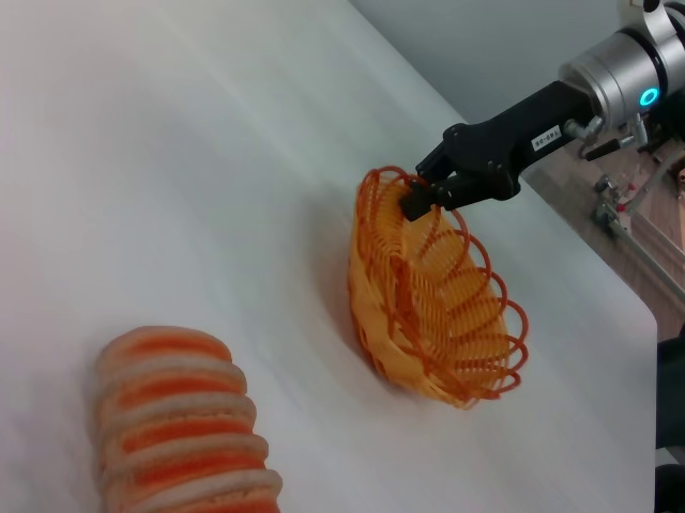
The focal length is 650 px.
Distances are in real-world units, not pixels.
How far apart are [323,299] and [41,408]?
0.18 metres

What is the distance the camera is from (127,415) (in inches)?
8.85

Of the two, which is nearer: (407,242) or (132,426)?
(132,426)

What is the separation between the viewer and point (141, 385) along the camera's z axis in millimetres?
233

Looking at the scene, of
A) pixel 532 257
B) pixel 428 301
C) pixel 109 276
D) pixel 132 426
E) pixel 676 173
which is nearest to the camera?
pixel 132 426

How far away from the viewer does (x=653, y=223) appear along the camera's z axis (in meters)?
3.41

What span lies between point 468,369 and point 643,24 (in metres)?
0.24

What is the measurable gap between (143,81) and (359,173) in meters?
0.18

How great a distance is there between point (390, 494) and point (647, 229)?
3.44m

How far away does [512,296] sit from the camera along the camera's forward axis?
55.6cm

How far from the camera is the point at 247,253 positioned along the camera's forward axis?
1.204ft

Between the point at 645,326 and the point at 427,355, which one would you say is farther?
the point at 645,326

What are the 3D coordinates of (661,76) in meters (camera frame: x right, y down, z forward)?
(0.202, -0.113, 0.407)

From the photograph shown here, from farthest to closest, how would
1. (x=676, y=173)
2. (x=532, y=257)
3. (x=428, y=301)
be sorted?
1. (x=676, y=173)
2. (x=532, y=257)
3. (x=428, y=301)

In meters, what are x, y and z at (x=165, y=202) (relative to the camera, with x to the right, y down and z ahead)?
(-0.091, -0.031, 0.351)

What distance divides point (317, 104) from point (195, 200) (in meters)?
0.23

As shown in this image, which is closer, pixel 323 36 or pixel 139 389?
pixel 139 389

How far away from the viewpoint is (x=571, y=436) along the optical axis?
46.6cm

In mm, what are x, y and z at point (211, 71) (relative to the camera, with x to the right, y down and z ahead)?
(-91, -138, 479)

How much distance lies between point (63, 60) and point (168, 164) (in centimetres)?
8.4

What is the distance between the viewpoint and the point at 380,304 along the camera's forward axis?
13.80 inches

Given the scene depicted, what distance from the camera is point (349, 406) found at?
0.34 m

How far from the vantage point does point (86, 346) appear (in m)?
0.26
